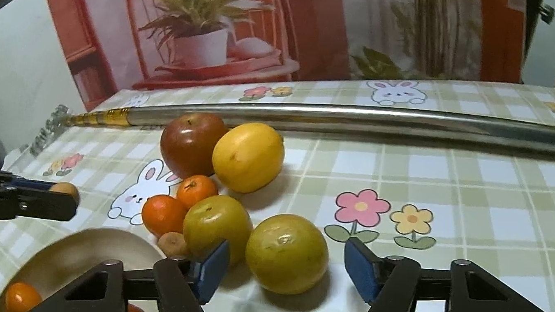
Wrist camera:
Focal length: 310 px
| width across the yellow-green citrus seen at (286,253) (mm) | 46 |
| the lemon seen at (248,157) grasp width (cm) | 6.1 |
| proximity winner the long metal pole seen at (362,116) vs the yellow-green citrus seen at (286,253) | yellow-green citrus |
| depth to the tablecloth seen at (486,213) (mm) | 191 |
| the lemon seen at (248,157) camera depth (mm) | 235 |
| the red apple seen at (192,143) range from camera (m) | 0.260 |
